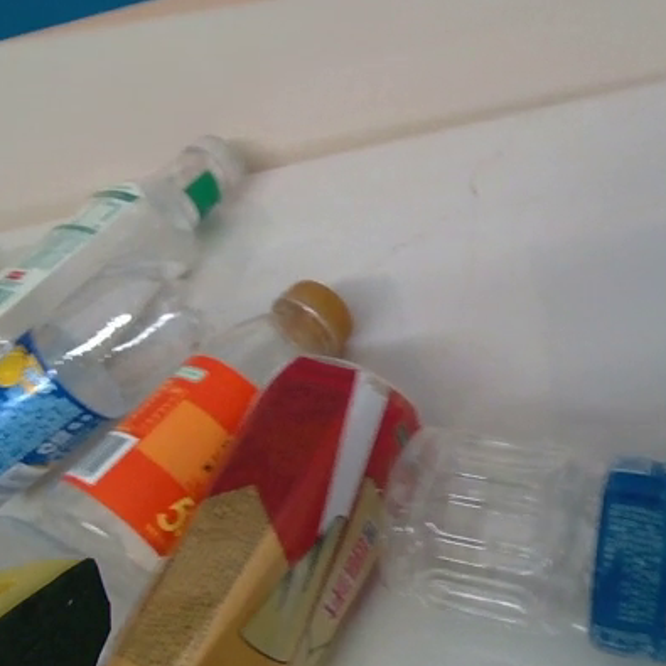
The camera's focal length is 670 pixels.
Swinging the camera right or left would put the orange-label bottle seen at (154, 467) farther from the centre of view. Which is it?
Right
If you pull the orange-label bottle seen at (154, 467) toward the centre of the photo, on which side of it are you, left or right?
Right
